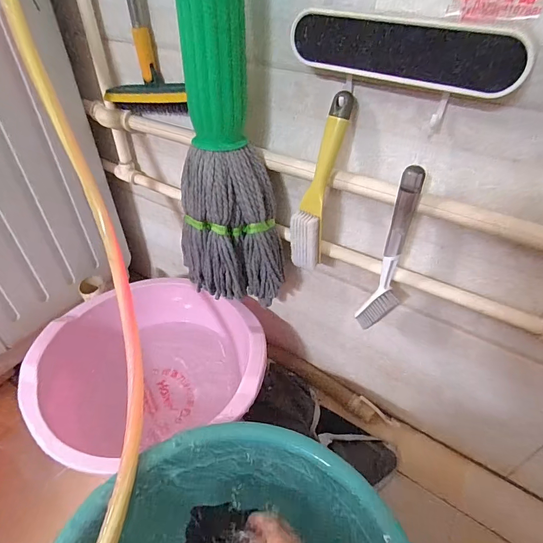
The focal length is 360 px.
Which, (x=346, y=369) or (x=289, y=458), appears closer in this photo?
(x=289, y=458)

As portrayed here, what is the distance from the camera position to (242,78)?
0.422 metres

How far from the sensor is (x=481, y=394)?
0.607 meters

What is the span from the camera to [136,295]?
2.537 feet

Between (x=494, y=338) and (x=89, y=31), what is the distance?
2.528 feet

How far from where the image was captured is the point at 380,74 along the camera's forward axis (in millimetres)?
375

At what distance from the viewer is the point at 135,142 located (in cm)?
69.9

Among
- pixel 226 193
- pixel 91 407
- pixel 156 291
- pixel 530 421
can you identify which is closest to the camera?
pixel 226 193

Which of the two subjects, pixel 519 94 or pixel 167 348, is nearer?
pixel 519 94

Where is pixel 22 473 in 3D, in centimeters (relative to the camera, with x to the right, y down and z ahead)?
(-49.5, 40.2, 70.7)

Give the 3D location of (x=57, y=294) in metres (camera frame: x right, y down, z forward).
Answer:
(-0.438, 0.048, 0.726)

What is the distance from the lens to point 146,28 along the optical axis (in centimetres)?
52.0

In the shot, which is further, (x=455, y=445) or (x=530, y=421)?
(x=455, y=445)

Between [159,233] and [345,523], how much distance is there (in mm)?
718

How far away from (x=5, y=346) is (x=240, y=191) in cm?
56.0

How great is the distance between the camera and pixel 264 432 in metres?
0.521

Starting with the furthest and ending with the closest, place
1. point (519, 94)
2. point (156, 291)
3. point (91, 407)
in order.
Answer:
point (156, 291)
point (91, 407)
point (519, 94)

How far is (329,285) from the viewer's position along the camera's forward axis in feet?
2.062

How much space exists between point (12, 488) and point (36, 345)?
1.020ft

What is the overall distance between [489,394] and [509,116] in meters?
0.455

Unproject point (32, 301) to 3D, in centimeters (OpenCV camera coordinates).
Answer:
(-46.1, 5.8, 68.6)

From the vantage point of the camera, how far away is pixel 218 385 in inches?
29.71

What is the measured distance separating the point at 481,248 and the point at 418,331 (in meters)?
0.191
